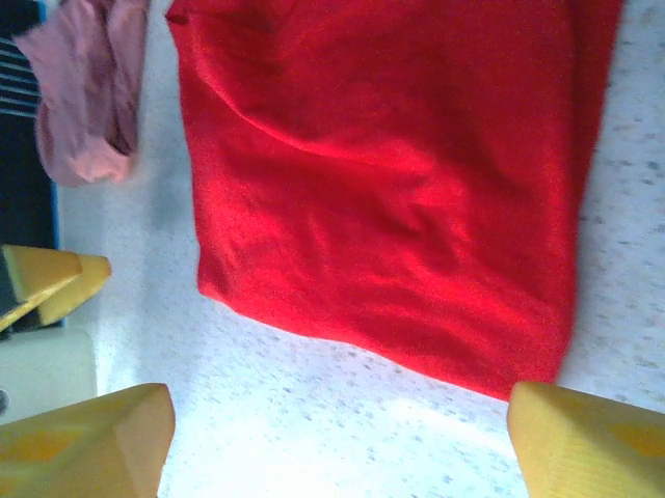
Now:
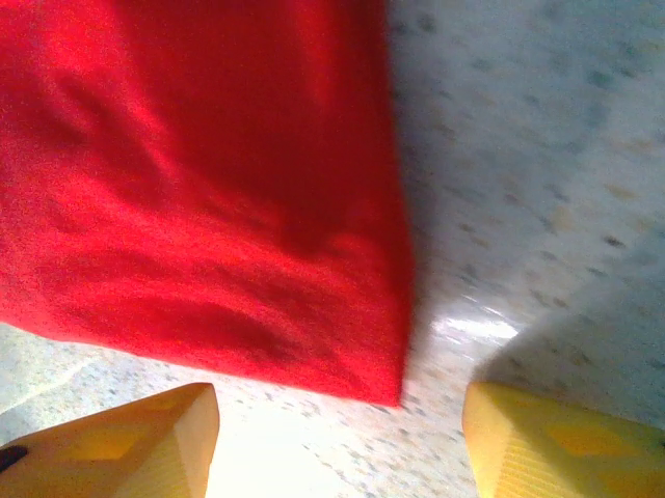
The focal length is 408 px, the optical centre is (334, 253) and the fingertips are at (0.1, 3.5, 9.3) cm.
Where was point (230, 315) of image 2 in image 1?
[451, 337]
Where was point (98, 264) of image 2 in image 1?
[386, 291]
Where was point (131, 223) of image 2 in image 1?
[421, 276]
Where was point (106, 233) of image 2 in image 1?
[401, 278]
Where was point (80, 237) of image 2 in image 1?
[385, 277]
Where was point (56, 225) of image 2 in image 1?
[373, 269]
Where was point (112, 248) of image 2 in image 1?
[400, 286]
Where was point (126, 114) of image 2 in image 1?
[447, 229]
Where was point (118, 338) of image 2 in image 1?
[375, 341]
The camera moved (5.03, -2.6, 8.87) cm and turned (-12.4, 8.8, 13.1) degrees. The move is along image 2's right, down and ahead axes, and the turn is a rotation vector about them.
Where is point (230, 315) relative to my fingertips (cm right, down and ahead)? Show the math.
In image 1: (451, 337)
Lens distortion: small
With the camera's turn undone = (451, 337) rotated by (12.4, -8.8, -13.1) degrees = (390, 227)
Disparity in x = 390 - 230 = 160 px
Pixels from centre = 390 - 334 = 56 px
Depth = (focal length * move right - pixels from centre * move ahead) / disparity = (408 * 5.03 - 56 * 8.87) / 160 = (2052.24 - 496.72) / 160 = 1555.52 / 160 = 9.7 cm
Right of the camera = (x - centre x) * depth / focal length = (230 - 334) * 9.7 / 408 = -2.5 cm
Down from the camera = (y - centre y) * depth / focal length = (315 - 253) * 9.7 / 408 = 1.5 cm
Offset = (right, down, depth) - fingertips = (-2.5, 1.5, 9.7) - (0.1, 3.5, 9.3) = (-2.6, -2.0, 0.4) cm
Between the fingers? maybe
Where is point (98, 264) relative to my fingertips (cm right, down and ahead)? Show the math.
In image 1: (386, 291)
Lens distortion: small
With the camera's turn undone = (386, 291) rotated by (12.4, -8.8, -13.1) degrees = (321, 197)
Disparity in x = 321 - 98 = 223 px
Pixels from centre = 321 - 334 = -13 px
Depth = (focal length * move right - pixels from centre * move ahead) / disparity = (408 * 5.03 - (-13) * 8.87) / 223 = (2052.24 - (-115.31)) / 223 = 2167.55 / 223 = 9.7 cm
Right of the camera = (x - centre x) * depth / focal length = (98 - 334) * 9.7 / 408 = -5.6 cm
Down from the camera = (y - centre y) * depth / focal length = (264 - 253) * 9.7 / 408 = 0.3 cm
Offset = (right, down, depth) - fingertips = (-5.6, 0.3, 9.7) - (0.1, 3.5, 9.3) = (-5.7, -3.2, 0.4) cm
Between the fingers? no
